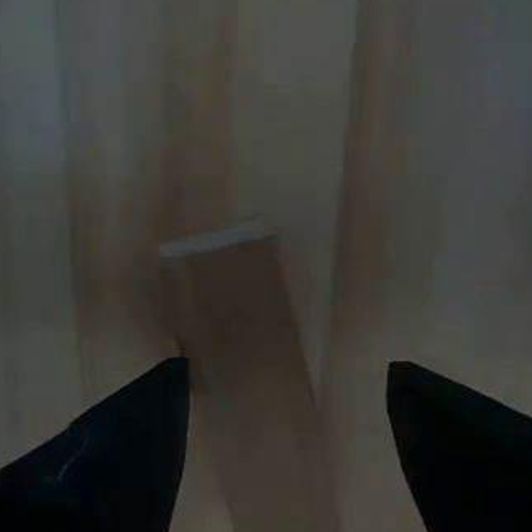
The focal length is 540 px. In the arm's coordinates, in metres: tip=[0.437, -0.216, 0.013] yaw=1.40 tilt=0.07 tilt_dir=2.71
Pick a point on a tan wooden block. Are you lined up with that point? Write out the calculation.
Tan wooden block: pixel (242, 360)
Spot straight below the gripper: (290, 360)
Gap right in the picture ≈ -0.010 m
Gap up in the picture ≈ 0.000 m
Picture right, in the arm's axes = (cos(yaw), sin(yaw)) = (cos(1.40), sin(1.40)) = (0.170, 0.985)
Picture up, in the arm's axes = (-sin(yaw), cos(yaw)) = (-0.985, 0.170)
Move = gap right × picture right + gap up × picture up = -0.010 × (0.170, 0.985) + 0.000 × (-0.985, 0.170) = (-0.002, -0.010) m
Target = tip + move = (0.437, -0.216) + (-0.002, -0.010) = (0.435, -0.226) m
Distance to move = √((-0.002)² + (-0.010)²) = 0.010 m
Lined up (within 0.02 m)? 0.010 < 0.02, so yes
